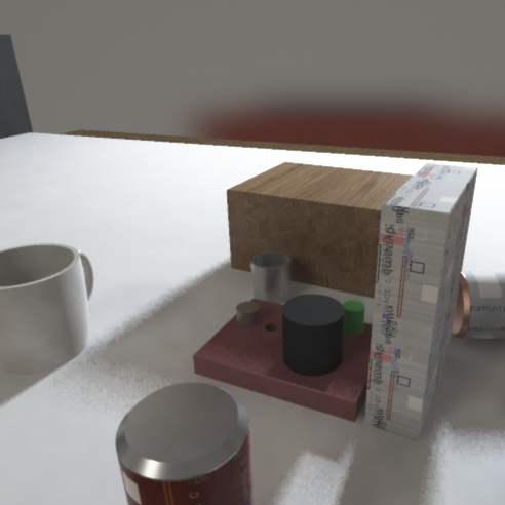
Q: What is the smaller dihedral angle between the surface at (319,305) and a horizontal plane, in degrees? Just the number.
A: 0
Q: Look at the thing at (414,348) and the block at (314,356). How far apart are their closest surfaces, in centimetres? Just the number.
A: 0.7
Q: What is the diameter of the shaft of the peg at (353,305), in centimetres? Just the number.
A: 2.1
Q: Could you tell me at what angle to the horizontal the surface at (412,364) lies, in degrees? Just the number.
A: 90
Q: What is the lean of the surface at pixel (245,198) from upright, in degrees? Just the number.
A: 1
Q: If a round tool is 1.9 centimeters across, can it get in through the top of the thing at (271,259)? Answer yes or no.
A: Yes.
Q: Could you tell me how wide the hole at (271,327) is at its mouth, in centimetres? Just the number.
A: 1.3
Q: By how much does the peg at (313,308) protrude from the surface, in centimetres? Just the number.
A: 4.9
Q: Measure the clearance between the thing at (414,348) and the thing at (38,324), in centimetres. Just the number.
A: 26.9
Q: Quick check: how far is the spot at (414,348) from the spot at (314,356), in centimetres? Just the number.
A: 9.0
